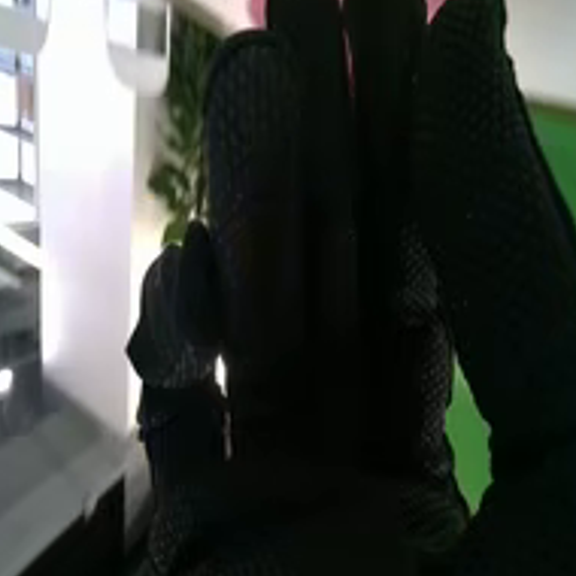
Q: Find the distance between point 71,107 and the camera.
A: 2.62 m.
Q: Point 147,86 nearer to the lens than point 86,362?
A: Yes.
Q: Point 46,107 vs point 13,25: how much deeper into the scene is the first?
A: 0.47 m.
